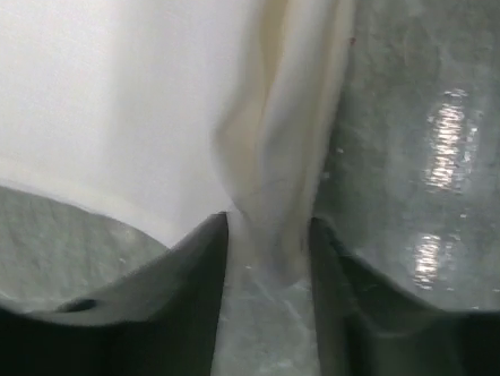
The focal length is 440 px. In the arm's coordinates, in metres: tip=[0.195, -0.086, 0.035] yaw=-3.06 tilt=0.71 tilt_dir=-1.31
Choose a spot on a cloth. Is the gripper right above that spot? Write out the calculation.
Cloth: at (136, 60)
Where the gripper would land: (280, 212)
Gap right in the image: about -0.057 m
Gap up in the image: about 0.057 m
Image right, in the arm's axes = (cos(yaw), sin(yaw)) = (cos(-3.06), sin(-3.06)) = (-0.997, -0.082)
Image up, in the arm's axes = (-sin(yaw), cos(yaw)) = (0.082, -0.997)
Move = gap right * image right + gap up * image up = -0.057 * (-0.997, -0.082) + 0.057 * (0.082, -0.997) = (0.062, -0.052) m
Goal = tip + move = (0.195, -0.086) + (0.062, -0.052) = (0.257, -0.138) m
Length of the move = sqrt(0.062^2 + (-0.052)^2) = 0.081 m
Lined up (within 0.02 m)? 0.081 >= 0.02, so no
